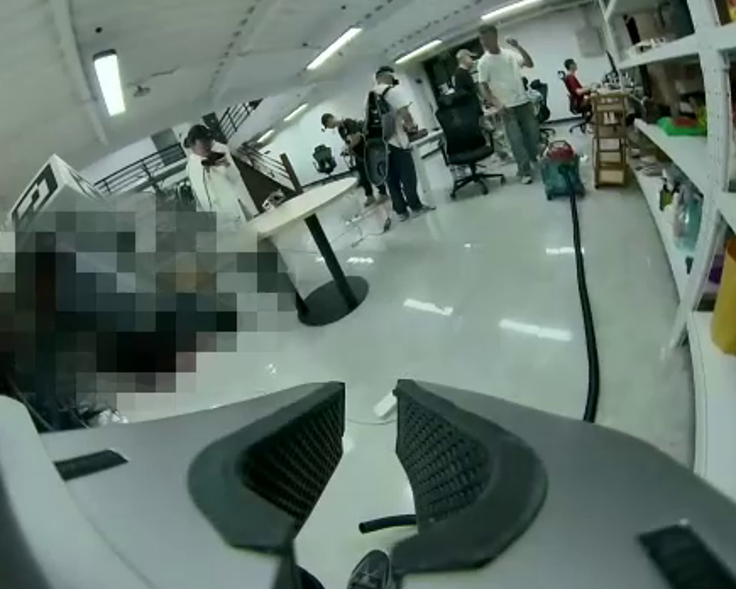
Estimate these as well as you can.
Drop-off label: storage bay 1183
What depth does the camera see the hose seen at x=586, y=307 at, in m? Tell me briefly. The camera is 0.98 m from the hose seen at x=586, y=307.
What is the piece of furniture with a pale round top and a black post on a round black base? It is a pedestal table.
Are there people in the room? Yes, several people.
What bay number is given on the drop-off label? Bay 1183
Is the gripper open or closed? The gripper is open, with a gap between its two jaws.
